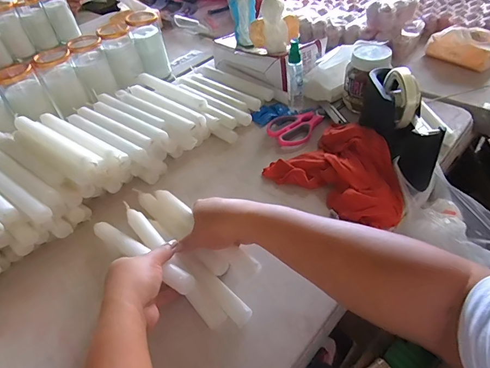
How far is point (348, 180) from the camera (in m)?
0.480
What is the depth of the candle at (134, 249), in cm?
43.2
